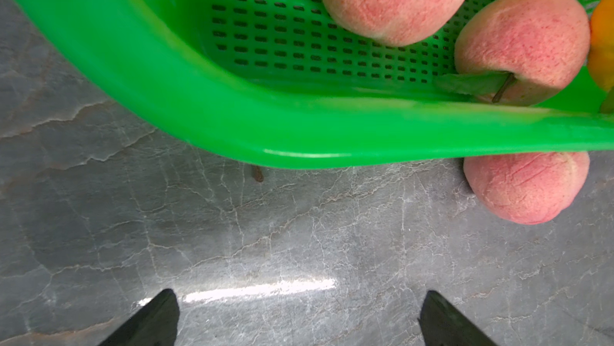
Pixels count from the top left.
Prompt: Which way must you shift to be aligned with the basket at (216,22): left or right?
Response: Left

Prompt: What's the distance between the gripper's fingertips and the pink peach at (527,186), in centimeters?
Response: 17.4 centimeters

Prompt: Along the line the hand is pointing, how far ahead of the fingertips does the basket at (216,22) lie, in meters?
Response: 0.096 meters

